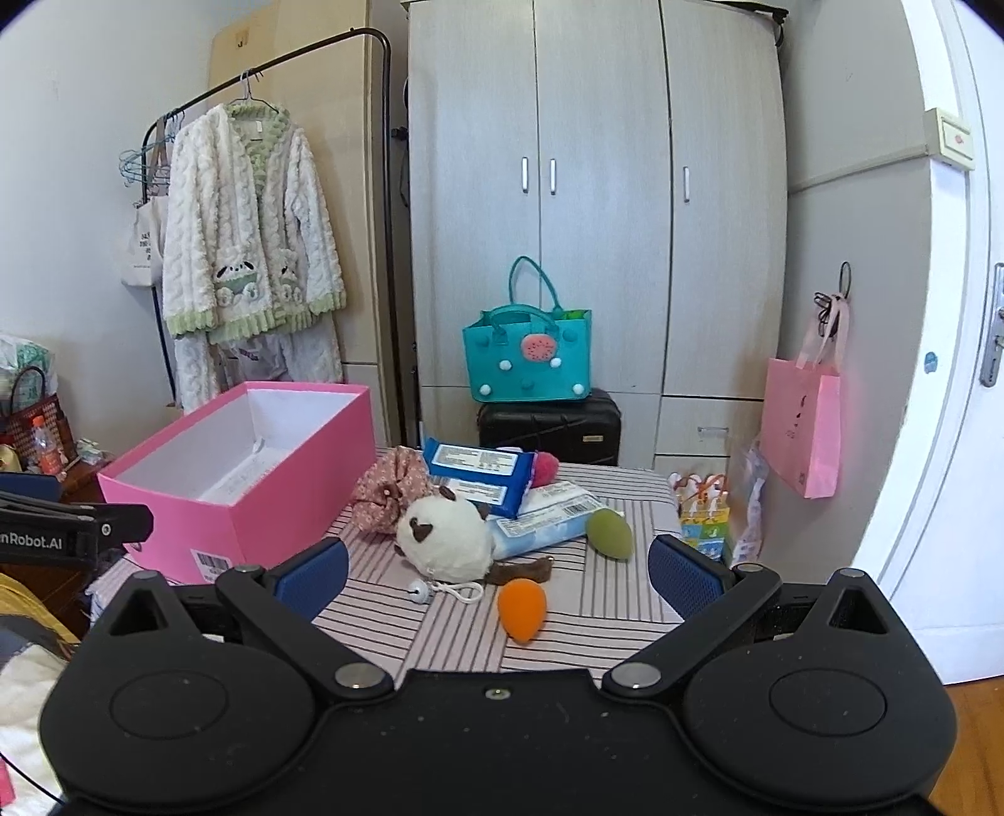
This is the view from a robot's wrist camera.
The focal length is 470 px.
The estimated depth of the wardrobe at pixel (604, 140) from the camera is 1.014 m.
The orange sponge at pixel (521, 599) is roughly 0.037 m across.
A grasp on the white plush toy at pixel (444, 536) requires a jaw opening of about 0.073 m.
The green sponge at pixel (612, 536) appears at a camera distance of 0.426 m.
